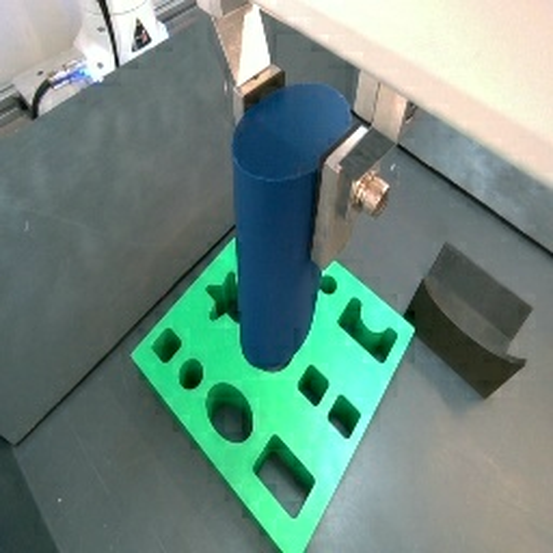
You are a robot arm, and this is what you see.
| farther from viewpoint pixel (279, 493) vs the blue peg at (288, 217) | pixel (279, 493) |
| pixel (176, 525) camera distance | 341 mm |
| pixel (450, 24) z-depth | 64 mm |
